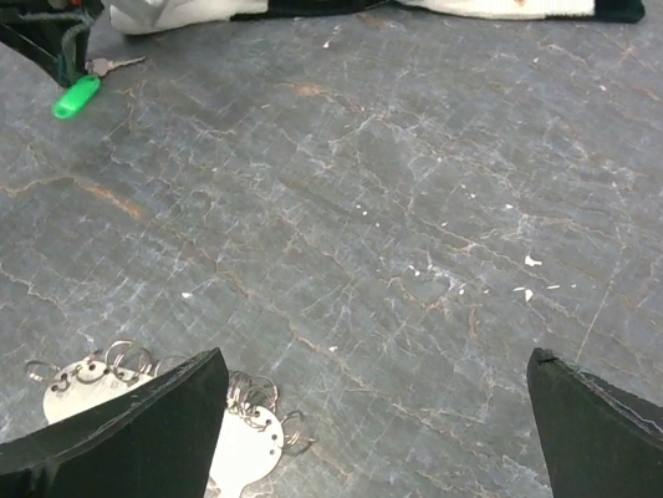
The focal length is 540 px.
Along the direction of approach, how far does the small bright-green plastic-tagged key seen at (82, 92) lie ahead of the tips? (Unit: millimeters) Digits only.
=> 328
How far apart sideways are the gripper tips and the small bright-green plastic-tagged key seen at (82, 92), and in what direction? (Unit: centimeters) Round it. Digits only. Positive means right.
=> -24
